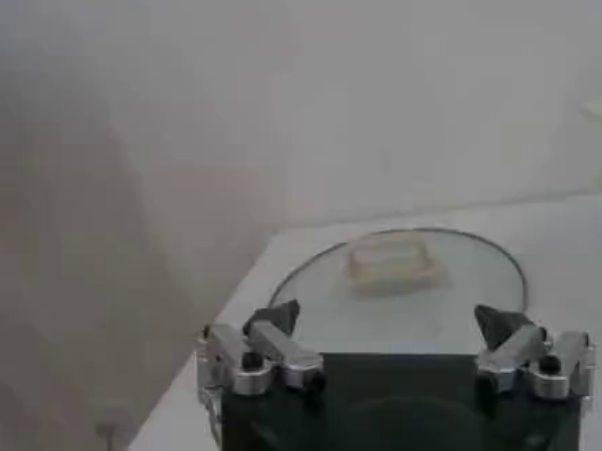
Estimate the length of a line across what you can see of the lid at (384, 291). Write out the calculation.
True size ≈ 29.0 cm
Endpoints: (277, 291), (525, 291)
Size in pixels = 525 - 277 = 248 px
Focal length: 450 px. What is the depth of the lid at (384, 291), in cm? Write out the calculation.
Distance = focal length · true size / size in pixels = 450 · 29.0 / 248 = 52.6 cm
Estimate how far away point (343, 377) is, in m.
0.126
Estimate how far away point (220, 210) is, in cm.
73.9
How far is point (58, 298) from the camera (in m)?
0.876
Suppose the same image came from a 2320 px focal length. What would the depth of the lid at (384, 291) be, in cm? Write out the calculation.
Distance = focal length · true size / size in pixels = 2320 · 29.0 / 248 = 271.3 cm
